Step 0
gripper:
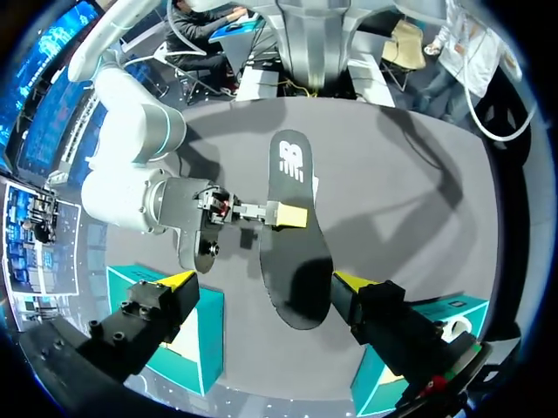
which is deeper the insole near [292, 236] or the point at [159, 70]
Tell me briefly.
The point at [159, 70] is deeper.
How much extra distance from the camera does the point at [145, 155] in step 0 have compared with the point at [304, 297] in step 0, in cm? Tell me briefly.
About 4.8 centimeters further away.
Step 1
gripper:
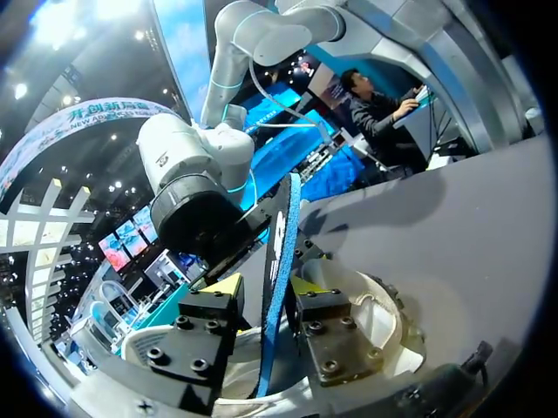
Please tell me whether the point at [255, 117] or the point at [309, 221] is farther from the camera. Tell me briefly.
The point at [255, 117] lies farther out.
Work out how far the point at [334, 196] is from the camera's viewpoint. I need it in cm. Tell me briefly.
Roughly 63.7 centimeters from the viewpoint.
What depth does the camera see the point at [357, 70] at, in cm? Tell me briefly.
Approximately 100.9 centimeters.
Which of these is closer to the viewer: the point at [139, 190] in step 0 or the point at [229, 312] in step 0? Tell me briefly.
The point at [139, 190] in step 0 sits closer.
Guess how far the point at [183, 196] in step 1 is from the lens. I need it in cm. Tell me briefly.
Its depth is about 12.6 centimeters.
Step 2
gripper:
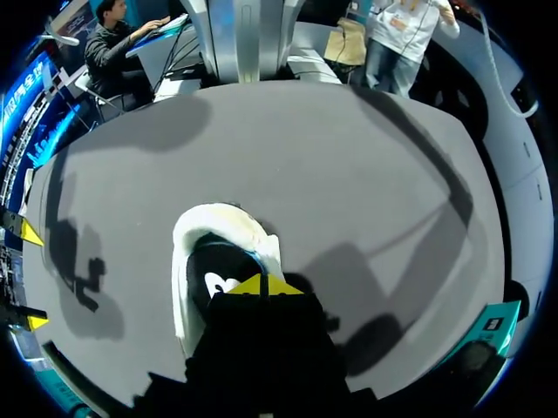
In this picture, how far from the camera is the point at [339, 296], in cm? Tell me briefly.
That's 18.7 centimeters.
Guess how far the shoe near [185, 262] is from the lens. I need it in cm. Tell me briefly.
It's about 10.8 centimeters away.
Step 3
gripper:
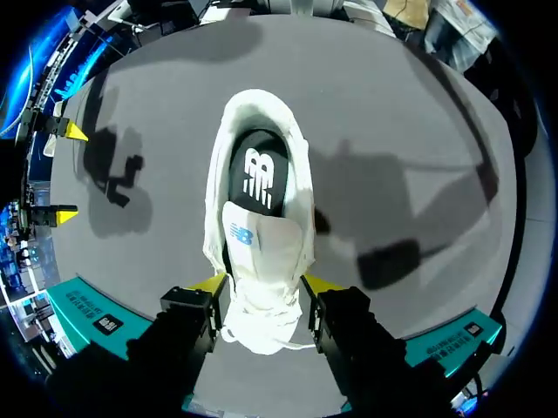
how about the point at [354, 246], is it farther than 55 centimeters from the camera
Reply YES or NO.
NO
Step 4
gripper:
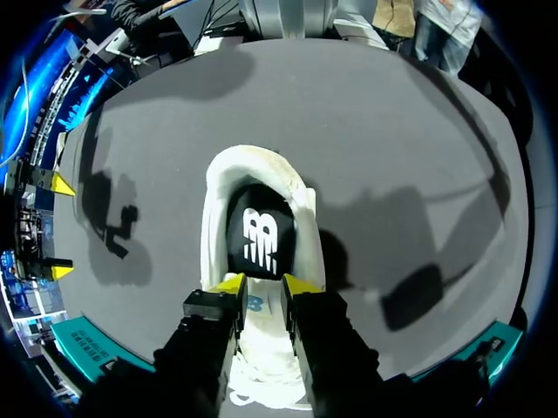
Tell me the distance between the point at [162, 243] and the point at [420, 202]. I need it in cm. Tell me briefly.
My estimate is 34.2 centimeters.
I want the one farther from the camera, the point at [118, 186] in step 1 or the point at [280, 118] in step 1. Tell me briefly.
The point at [118, 186] in step 1 is deeper.
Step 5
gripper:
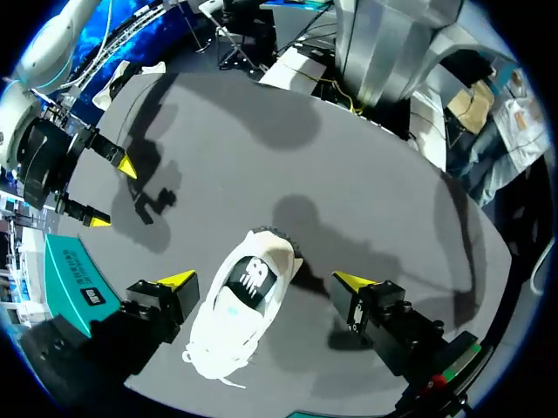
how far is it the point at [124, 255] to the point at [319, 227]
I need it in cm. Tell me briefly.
approx 41.6 centimeters
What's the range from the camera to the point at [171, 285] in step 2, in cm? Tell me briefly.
About 17.9 centimeters from the camera.
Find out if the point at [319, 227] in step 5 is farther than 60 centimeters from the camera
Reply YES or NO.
NO
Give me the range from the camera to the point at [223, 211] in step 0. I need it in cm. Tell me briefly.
Roughly 20.2 centimeters from the viewpoint.
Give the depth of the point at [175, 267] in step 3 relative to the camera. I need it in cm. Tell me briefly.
24.0 centimeters, roughly.
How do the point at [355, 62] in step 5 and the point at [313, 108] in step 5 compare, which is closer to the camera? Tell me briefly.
The point at [313, 108] in step 5 is closest.
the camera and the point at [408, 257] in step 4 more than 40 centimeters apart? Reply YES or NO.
NO
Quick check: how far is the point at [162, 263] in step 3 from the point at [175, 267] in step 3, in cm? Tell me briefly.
It's about 2.6 centimeters.
